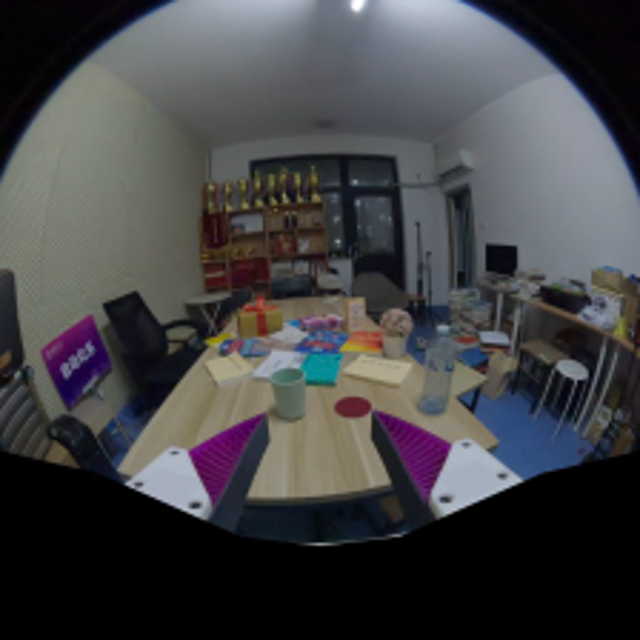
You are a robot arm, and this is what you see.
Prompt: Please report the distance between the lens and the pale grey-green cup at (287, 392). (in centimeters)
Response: 54.3 cm

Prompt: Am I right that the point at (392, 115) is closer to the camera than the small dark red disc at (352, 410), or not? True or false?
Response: false

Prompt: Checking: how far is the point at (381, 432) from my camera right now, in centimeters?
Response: 12.2 cm

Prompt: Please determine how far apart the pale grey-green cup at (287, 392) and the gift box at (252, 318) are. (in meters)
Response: 0.658 m

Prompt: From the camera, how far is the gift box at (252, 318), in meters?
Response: 1.132 m

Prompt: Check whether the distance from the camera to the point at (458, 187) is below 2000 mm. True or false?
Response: false

